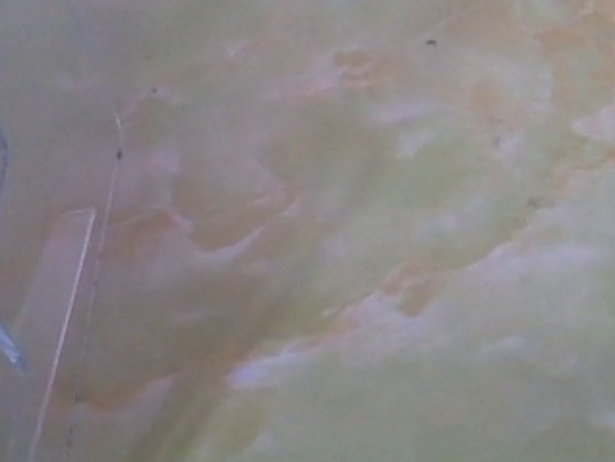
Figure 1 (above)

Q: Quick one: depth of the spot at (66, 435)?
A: approx. 13.0 centimetres
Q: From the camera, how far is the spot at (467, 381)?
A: approx. 13.4 centimetres
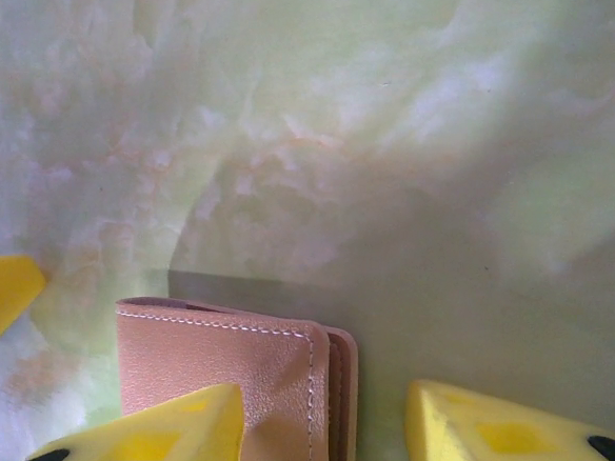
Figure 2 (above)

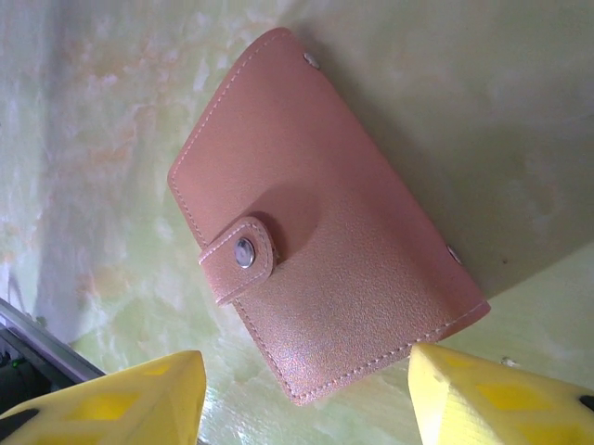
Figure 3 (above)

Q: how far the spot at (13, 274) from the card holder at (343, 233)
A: approx. 39.0 centimetres
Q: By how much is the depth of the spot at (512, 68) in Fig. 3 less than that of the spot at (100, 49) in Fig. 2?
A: 5.7 centimetres
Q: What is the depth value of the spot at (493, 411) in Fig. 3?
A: approx. 6.0 centimetres
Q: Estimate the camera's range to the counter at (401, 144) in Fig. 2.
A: approx. 9.0 centimetres
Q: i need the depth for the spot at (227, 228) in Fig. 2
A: approx. 11.9 centimetres
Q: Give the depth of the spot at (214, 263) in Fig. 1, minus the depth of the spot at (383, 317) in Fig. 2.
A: 4.9 centimetres
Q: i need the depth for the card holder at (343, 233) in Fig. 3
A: approx. 10.2 centimetres
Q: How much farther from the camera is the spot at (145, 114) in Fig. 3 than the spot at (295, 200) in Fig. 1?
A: 4.1 centimetres
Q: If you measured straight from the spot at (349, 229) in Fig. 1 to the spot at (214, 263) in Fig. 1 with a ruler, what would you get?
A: approx. 2.7 centimetres
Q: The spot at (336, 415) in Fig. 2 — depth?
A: approx. 9.2 centimetres
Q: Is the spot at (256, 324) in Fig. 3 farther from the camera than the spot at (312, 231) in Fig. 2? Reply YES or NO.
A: YES
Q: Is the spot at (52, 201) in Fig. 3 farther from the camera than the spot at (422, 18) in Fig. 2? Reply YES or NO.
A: YES
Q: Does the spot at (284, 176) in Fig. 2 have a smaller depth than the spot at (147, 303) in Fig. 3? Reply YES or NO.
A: YES
